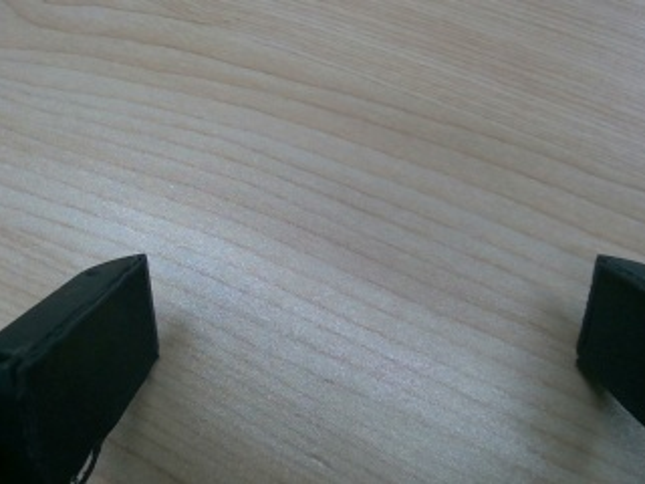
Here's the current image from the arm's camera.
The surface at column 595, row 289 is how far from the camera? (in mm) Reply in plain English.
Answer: The camera sees the surface at column 595, row 289 at a depth of 80 mm.
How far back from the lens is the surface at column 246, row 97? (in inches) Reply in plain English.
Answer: In this image, the depth of the surface at column 246, row 97 is roughly 5.1 in.
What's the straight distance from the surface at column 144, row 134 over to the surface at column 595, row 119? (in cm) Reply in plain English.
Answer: The estimated distance from the surface at column 595, row 119 to the surface at column 144, row 134 is 13.0 cm.
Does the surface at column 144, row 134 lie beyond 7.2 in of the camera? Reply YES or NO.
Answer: NO.
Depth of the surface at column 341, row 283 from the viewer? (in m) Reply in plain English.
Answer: The surface at column 341, row 283 lies at roughly 0.104 m from the camera.
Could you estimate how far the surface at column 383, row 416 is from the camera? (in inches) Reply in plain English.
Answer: In this image, the depth of the surface at column 383, row 416 is roughly 3.6 in.
